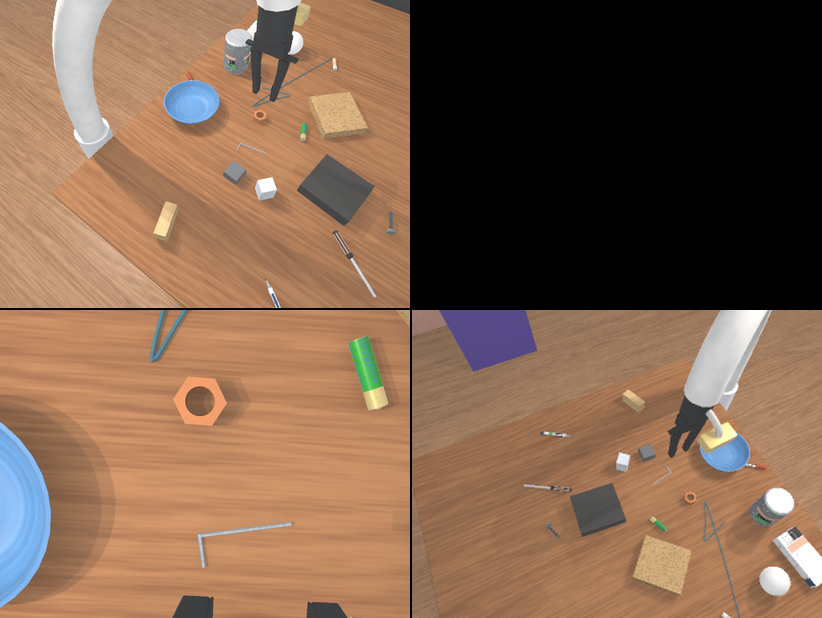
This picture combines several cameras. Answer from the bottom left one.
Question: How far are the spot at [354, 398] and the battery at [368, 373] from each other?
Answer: Approx. 2.2 cm.

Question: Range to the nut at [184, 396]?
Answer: Approx. 29.7 cm.

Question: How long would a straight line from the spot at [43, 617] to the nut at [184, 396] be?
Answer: Approx. 19.8 cm.

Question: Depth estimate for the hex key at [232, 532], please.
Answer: Approx. 32.1 cm.

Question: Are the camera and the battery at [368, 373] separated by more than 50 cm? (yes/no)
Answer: No.

